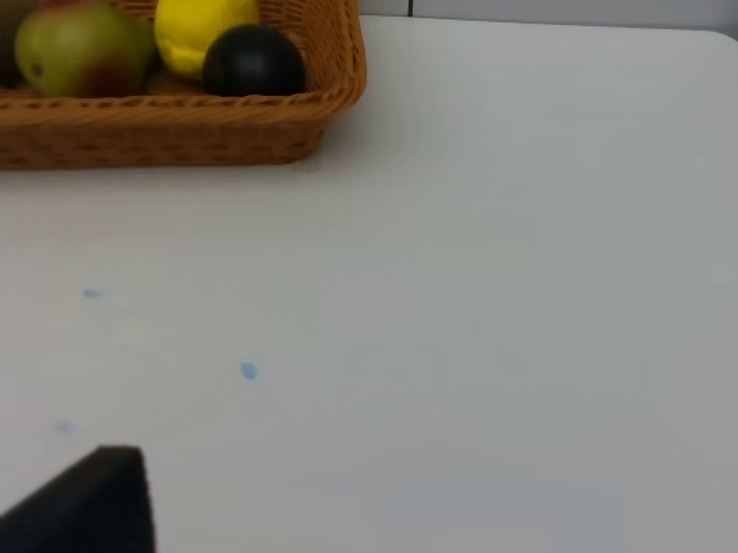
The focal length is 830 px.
**Question:** If you want to line up with the tan basket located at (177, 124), is it a left or a right move?
**Answer:** left

